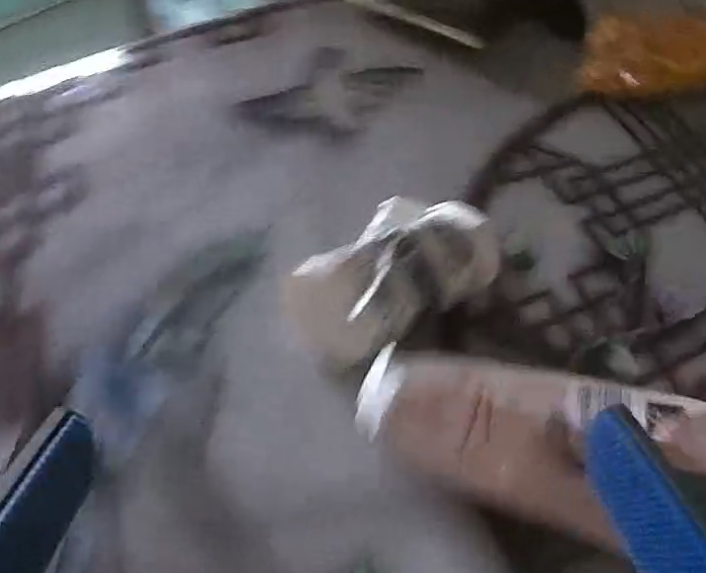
Looking through the camera, the brown-pink paper bag located at (485,422) is about 8.4 inches away.
As far as I can tell, the patterned rug located at (247,234) is 13.0 inches from the camera.
Relative to the camera, the point at (210,0) sits at a depth of 37.3 inches.
The z-distance from the camera to the point at (476,166) is 13.8 inches.
